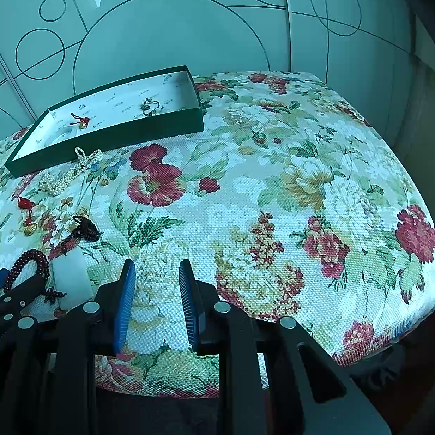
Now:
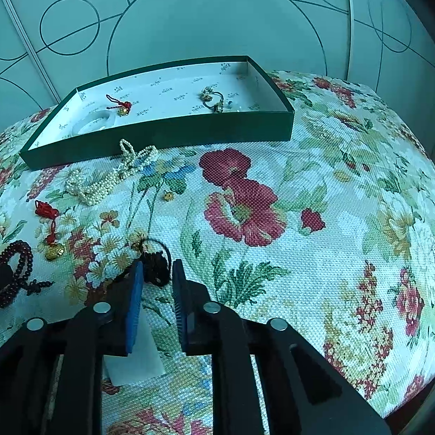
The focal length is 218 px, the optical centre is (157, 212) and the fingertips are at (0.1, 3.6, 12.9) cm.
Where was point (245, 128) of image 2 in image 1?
[165, 127]
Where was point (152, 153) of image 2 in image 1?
[98, 155]
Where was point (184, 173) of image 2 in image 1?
[118, 166]
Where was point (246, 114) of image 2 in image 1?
[160, 116]
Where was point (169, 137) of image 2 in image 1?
[111, 141]
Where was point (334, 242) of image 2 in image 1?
[228, 199]
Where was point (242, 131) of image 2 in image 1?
[163, 129]
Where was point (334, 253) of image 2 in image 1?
[227, 207]
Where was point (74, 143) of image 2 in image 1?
[46, 153]
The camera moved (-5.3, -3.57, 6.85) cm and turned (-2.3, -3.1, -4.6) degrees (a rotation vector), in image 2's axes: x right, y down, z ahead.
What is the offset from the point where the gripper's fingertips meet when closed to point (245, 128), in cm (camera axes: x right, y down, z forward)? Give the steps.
In image 1: (165, 127)
Lens distortion: too large to triangulate
Depth ≈ 18.3 cm
Right of the camera ≈ 8.3 cm
Down from the camera ≈ -7.9 cm
From the fingertips = (right, down, depth) − fingertips = (8.3, -7.9, 18.3) − (0.1, 3.6, 12.9) = (8.2, -11.5, 5.4) cm
Between the fingers? no
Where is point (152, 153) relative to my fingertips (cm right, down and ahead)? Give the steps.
In image 1: (98, 155)
Lens distortion: too large to triangulate
Depth ≈ 20.7 cm
Right of the camera ≈ -0.5 cm
Down from the camera ≈ -5.8 cm
From the fingertips = (right, down, depth) − fingertips = (-0.5, -5.8, 20.7) − (0.1, 3.6, 12.9) = (-0.6, -9.4, 7.8) cm
Between the fingers? no
